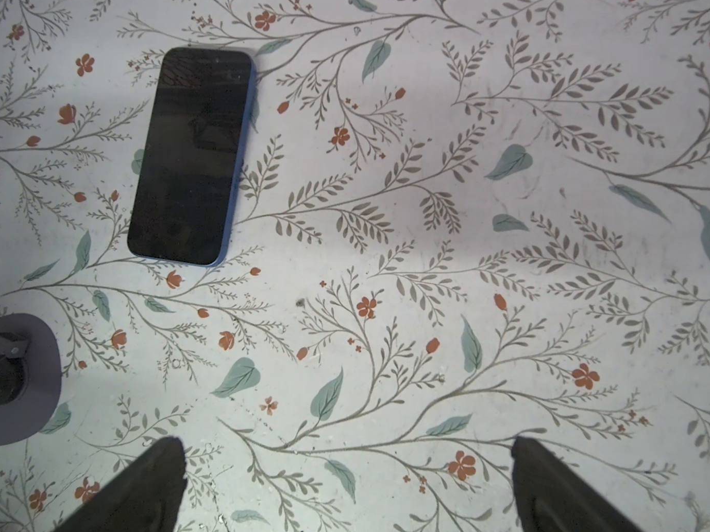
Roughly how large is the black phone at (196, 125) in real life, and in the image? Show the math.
True size ≈ 14.5 cm
Edges: (174, 260), (210, 49)
Apparent size = √((210 − 174)² + (260 − 49)²) = 214 px
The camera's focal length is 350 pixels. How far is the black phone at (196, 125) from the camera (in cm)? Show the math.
Depth = focal length × true size / apparent size = 350 × 14.5 / 214 = 23.7 cm
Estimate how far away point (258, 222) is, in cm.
24.1
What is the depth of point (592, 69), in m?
0.235
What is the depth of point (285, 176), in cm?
24.4
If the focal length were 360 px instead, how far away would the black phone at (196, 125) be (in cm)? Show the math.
Depth = focal length × true size / apparent size = 360 × 14.5 / 214 = 24.4 cm
